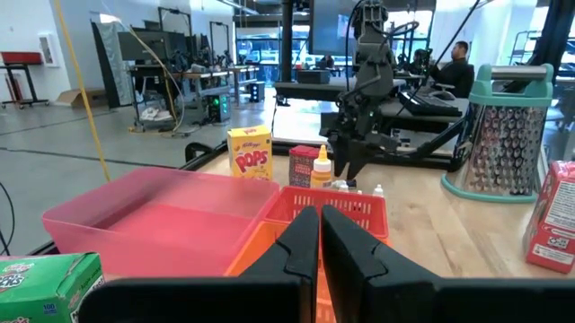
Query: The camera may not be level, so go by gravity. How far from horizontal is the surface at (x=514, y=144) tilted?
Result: approximately 85°
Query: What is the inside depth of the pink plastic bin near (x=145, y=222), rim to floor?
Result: approximately 61 mm
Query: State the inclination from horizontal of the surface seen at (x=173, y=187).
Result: approximately 86°
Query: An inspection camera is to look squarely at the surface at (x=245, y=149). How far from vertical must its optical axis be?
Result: approximately 90°
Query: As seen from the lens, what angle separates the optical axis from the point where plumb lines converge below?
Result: approximately 71°
